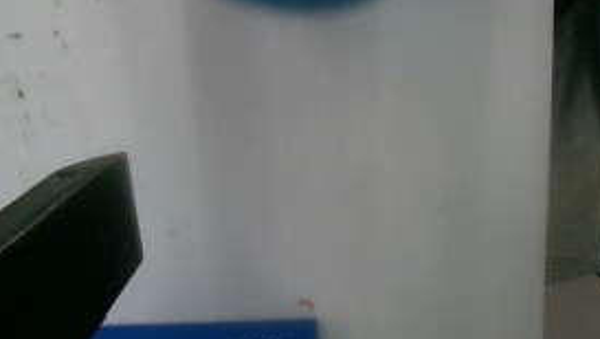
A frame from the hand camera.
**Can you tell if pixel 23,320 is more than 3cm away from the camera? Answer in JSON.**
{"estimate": true}

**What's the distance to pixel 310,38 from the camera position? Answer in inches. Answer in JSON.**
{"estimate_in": 9.9}

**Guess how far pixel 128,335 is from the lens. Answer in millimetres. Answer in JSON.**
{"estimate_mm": 304}

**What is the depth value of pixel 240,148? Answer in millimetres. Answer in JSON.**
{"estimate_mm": 274}

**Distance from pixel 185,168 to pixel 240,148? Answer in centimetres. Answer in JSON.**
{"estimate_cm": 3.5}

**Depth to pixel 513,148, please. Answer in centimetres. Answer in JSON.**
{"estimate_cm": 26.0}

